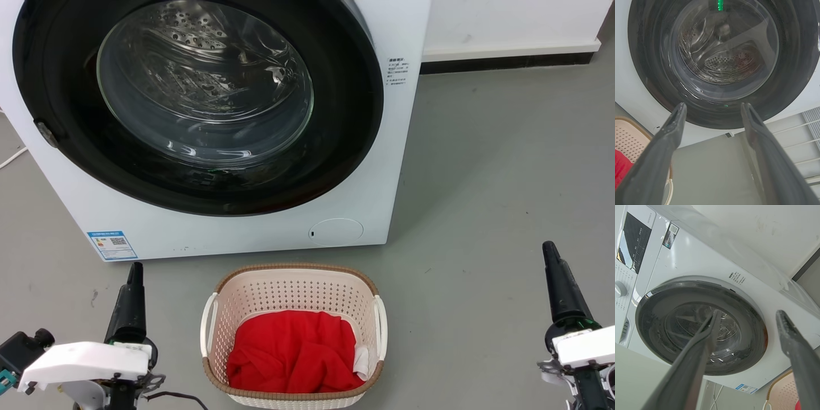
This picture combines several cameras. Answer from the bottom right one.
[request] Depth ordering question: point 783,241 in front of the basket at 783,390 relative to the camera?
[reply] No.
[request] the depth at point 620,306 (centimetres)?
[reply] 59.7 centimetres.
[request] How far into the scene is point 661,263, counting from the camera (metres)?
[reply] 0.465 metres.
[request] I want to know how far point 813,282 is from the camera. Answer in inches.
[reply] 33.0 inches.
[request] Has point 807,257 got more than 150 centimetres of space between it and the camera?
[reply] No.
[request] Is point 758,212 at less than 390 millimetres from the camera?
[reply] No.
